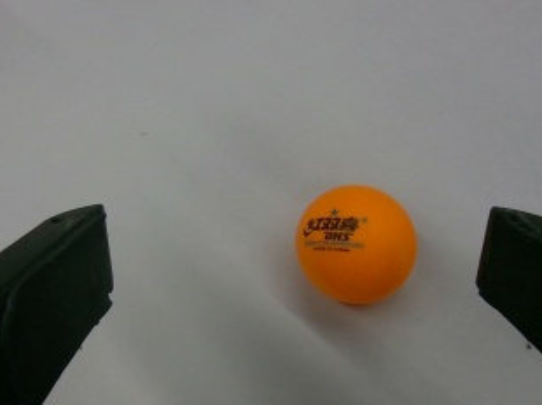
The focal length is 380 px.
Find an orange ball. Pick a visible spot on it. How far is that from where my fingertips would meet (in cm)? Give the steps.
Where the fingertips would meet: at (291, 217), depth ≈ 11.2 cm
Orange ball: at (355, 234), depth ≈ 11.1 cm
Ahead = object depth - fingertip depth = 11.1 - 11.2 = -0.1 cm
Right of the fingertips ≈ 1.9 cm
Down from the fingertips ≈ 0.5 cm
Total distance = √(ahead² + right² + down²) = √((-0.1)² + 1.9² + 0.5²) = 2.0 cm
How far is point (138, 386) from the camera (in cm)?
12.6
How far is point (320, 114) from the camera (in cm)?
18.1
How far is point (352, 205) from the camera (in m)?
0.116
